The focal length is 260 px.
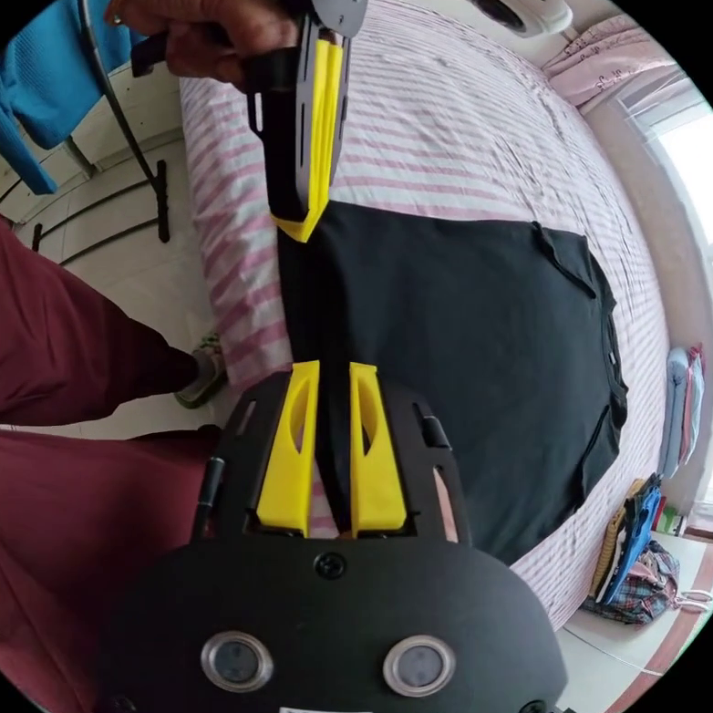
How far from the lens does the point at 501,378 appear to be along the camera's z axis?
261 mm

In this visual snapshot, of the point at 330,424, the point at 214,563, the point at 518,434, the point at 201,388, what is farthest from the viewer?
the point at 201,388

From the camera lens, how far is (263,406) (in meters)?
0.088

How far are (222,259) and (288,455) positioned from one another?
214mm

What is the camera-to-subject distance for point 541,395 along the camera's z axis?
28.4cm

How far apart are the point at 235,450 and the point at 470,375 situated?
232 mm

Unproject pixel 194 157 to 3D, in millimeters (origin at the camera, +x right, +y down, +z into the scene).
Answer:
(-186, -244, 214)

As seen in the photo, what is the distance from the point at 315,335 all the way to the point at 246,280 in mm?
78

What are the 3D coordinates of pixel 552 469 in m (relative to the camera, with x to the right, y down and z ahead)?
(0.294, 0.158, 0.293)

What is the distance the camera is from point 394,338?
221mm

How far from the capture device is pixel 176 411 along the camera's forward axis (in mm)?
620

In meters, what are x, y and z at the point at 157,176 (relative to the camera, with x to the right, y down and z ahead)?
(-0.694, -0.667, 0.611)

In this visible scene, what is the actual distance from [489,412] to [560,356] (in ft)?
0.566

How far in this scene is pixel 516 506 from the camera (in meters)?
0.264

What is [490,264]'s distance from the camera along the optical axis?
0.899ft

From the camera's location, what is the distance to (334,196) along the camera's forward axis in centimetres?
22.3

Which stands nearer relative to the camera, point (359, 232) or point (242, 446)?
point (242, 446)

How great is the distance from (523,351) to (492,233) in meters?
0.150

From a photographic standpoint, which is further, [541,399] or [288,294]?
[541,399]

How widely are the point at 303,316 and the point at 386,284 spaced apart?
80 millimetres

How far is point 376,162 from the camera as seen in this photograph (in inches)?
9.86

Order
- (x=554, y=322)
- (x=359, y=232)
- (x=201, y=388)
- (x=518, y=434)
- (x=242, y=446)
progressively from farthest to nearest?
1. (x=201, y=388)
2. (x=554, y=322)
3. (x=518, y=434)
4. (x=359, y=232)
5. (x=242, y=446)

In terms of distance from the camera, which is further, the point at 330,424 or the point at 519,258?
the point at 519,258
